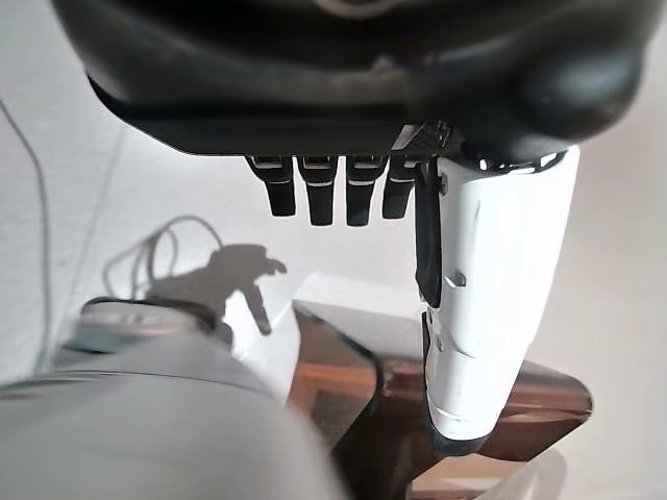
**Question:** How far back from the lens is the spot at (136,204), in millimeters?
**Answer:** 326

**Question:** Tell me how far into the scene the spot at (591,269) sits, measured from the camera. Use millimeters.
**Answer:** 416

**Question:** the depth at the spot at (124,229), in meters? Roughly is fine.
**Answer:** 0.32

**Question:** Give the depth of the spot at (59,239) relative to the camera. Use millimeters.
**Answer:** 315

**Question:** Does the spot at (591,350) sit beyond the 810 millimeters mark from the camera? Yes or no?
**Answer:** No

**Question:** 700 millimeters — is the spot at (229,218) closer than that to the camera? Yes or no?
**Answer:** Yes

